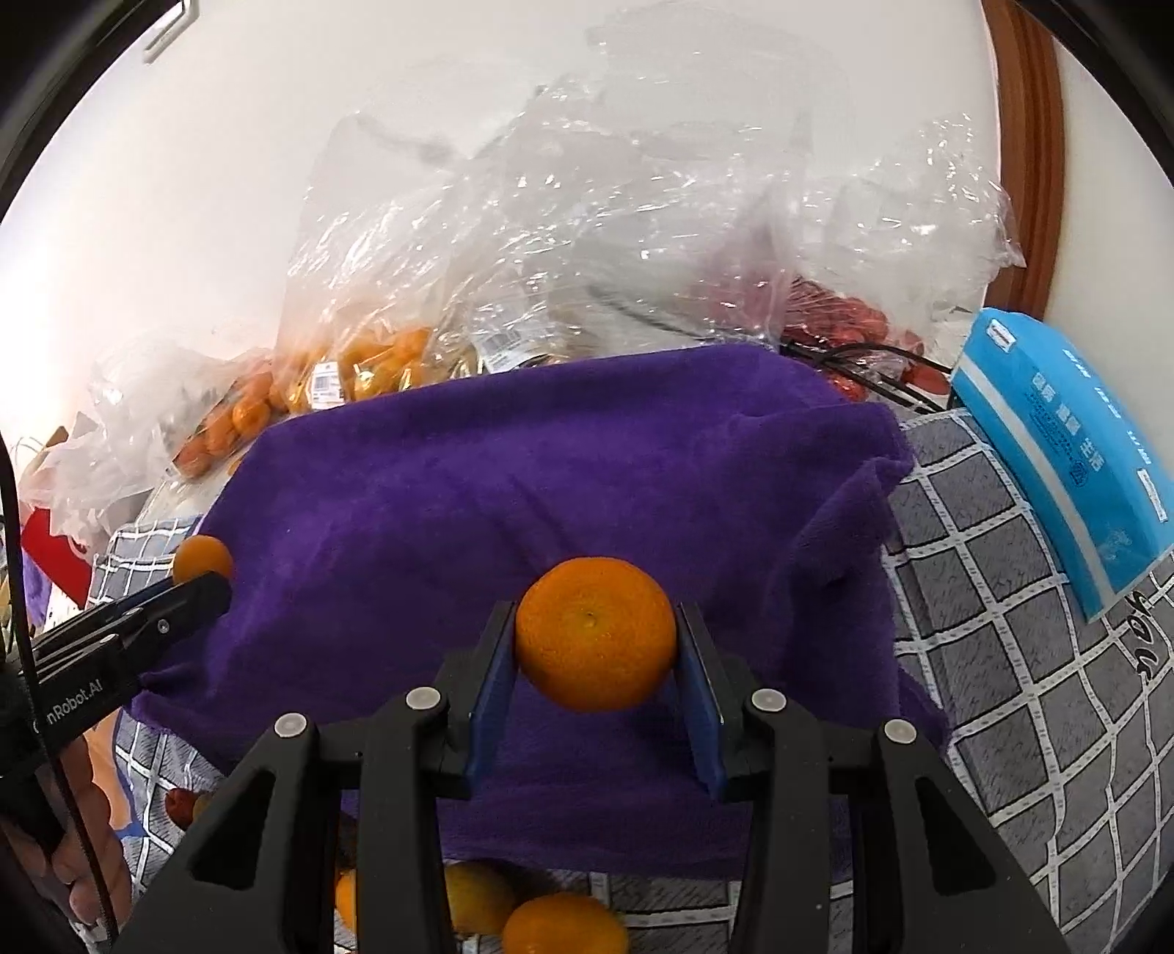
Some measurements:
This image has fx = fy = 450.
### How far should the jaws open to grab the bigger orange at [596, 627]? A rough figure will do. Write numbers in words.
Four centimetres.

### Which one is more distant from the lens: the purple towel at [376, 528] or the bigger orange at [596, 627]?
The purple towel.

